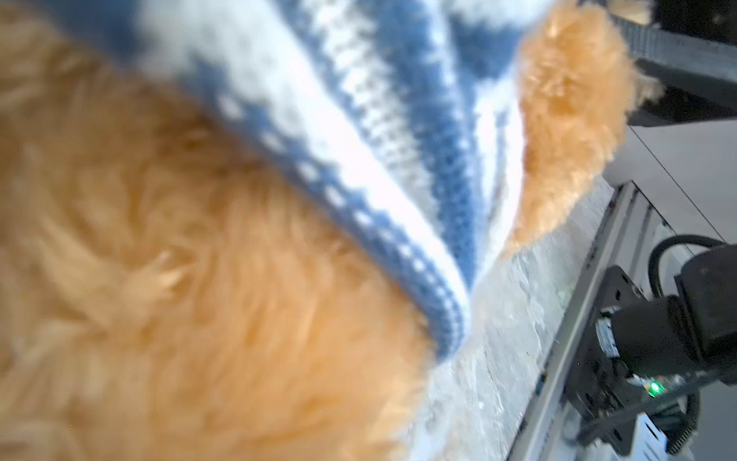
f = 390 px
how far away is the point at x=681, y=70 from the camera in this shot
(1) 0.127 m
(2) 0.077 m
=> 1
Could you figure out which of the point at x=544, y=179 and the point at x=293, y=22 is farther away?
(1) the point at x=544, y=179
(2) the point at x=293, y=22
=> 1
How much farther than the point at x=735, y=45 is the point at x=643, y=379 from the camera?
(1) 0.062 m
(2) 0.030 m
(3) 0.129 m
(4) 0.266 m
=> 4
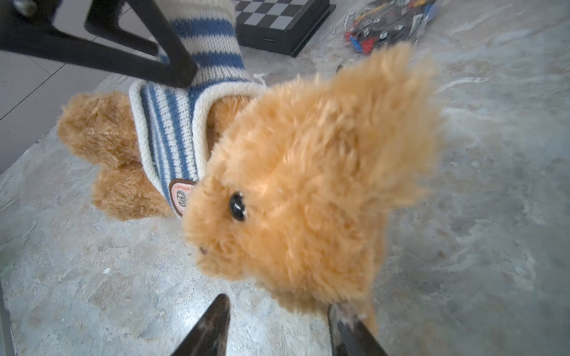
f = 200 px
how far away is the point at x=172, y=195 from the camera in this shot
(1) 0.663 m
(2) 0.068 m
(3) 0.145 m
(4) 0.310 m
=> 3
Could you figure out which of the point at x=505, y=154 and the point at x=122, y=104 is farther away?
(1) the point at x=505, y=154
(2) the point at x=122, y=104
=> 1
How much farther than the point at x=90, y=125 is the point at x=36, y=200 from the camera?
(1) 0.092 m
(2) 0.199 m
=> 2
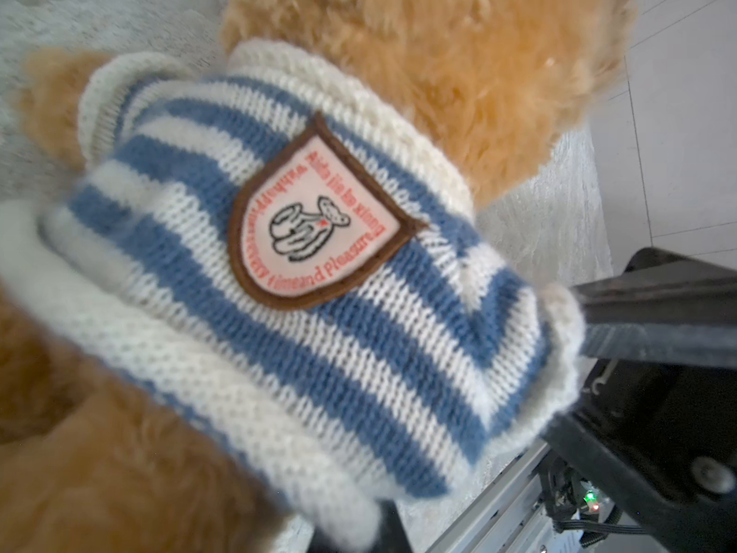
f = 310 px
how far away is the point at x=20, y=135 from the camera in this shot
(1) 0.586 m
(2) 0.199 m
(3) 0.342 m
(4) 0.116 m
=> 4
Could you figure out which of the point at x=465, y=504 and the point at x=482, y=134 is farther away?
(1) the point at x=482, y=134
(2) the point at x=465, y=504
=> 2
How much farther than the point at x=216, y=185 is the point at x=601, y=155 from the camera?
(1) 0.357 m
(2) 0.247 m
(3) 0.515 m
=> 3
